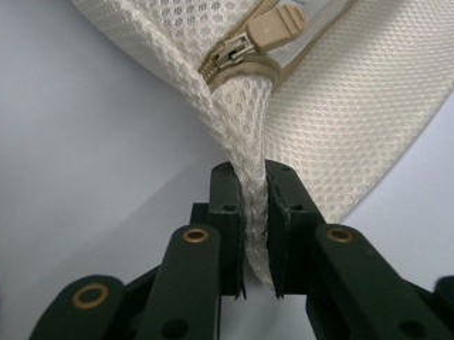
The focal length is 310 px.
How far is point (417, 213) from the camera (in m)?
0.128
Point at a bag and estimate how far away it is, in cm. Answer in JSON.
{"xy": [315, 80], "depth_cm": 14.7}
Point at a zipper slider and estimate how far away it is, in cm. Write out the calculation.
Location: (274, 29)
Opposite edges: (250, 21), (265, 52)
Span in the image = √((265 − 250)² + (52 − 21)²) = 34 px
True span ≈ 1.0 cm
Distance from the camera = focal length × true span ÷ span in the image = 310 × 1.0 ÷ 34 = 9.1 cm
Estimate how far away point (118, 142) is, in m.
0.120
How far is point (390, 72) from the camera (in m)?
0.161
